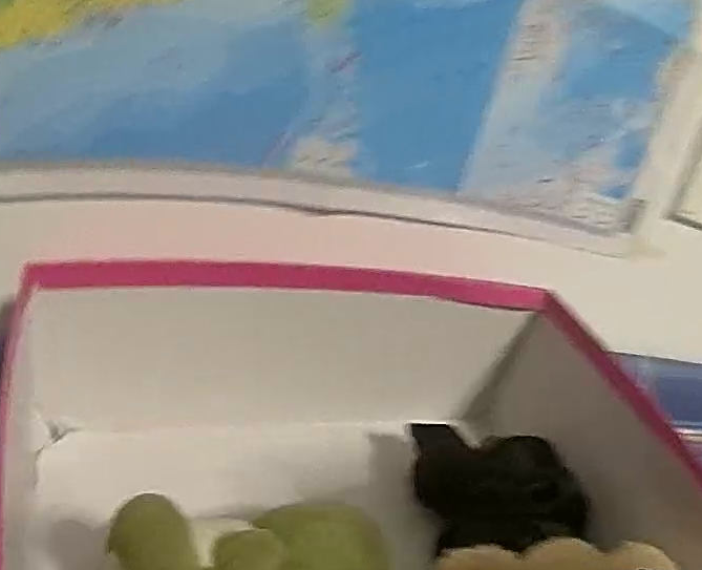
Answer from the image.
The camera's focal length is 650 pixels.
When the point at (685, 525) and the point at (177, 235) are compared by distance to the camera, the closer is the point at (685, 525).
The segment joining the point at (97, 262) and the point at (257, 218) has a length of 9.2 centimeters.
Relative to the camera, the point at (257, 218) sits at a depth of 34.1 centimeters.
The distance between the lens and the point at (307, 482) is 33.2 centimeters.
